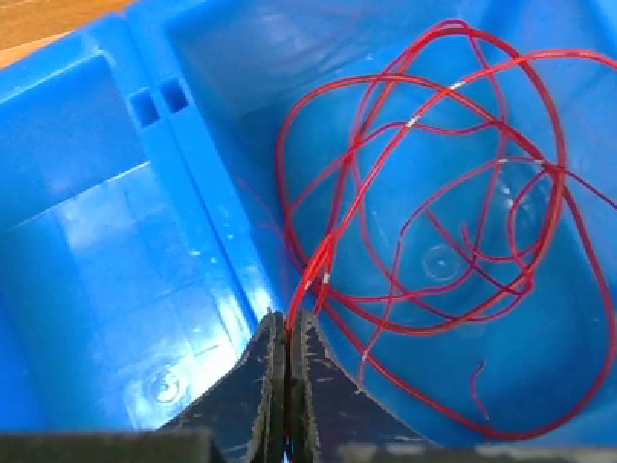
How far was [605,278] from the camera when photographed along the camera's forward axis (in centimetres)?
26.8

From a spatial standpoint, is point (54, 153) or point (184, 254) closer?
point (54, 153)

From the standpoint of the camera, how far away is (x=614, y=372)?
10.82 inches

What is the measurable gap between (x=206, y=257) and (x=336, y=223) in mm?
113

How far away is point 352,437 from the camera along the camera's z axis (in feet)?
0.254

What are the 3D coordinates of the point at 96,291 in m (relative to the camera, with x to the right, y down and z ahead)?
(-0.110, 0.031, 0.307)

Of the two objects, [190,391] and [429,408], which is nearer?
[190,391]

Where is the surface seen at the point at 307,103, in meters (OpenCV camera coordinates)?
(-0.001, -0.064, 0.300)

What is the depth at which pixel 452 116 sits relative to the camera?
0.297 meters

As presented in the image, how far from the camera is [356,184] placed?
0.975 feet

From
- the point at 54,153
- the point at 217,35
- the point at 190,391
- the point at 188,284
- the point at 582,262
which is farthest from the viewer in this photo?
the point at 188,284

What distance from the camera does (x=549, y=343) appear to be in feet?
0.927

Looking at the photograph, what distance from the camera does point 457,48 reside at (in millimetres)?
289

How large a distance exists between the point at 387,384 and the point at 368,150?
0.114 meters

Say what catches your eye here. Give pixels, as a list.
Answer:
- thin red cable (472, 229)

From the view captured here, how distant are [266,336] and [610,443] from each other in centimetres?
19.8

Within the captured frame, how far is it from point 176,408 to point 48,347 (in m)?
0.249

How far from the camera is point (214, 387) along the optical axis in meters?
0.097
